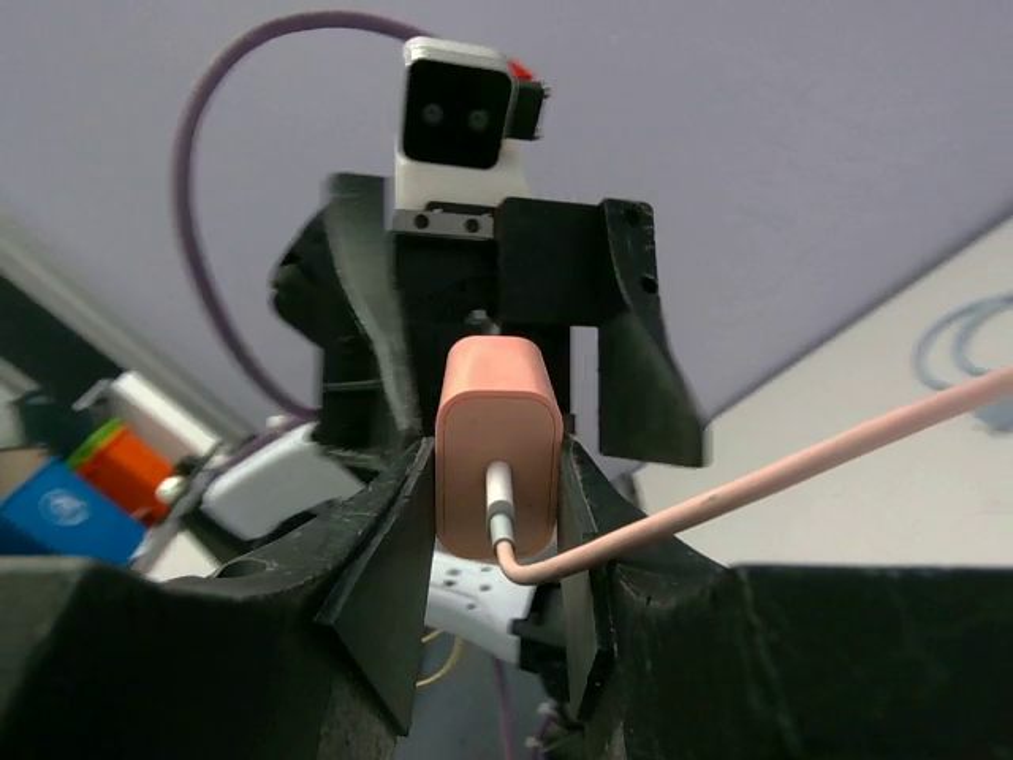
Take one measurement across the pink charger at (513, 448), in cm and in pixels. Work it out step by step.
Real size ≈ 2.6 cm
Edge pixels: (436, 448), (559, 448)
Size in pixels = 559 - 436 = 123 px
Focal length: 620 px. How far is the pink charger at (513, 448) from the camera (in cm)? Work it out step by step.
Distance = focal length * real size / size in pixels = 620 * 2.6 / 123 = 13.1 cm
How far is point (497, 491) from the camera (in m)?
0.124
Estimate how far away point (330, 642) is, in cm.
6.4
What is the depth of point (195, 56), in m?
0.584
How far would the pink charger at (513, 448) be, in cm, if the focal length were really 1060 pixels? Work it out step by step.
Distance = focal length * real size / size in pixels = 1060 * 2.6 / 123 = 22.4 cm
